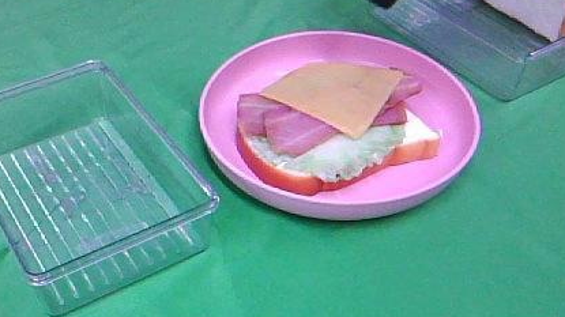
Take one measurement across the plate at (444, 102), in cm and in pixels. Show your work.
Actual span ≈ 20.8 cm
Edge pixels: (200, 125), (479, 125)
Span in pixels = 479 - 200 = 279 px
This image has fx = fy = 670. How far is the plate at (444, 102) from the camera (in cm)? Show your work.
Depth = focal length × actual span / span in pixels = 670 × 20.8 / 279 = 49.9 cm
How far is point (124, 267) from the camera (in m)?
0.437
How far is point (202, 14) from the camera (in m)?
0.672
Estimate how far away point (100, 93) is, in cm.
55.2
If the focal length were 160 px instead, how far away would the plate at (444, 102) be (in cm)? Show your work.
Depth = focal length × actual span / span in pixels = 160 × 20.8 / 279 = 11.9 cm
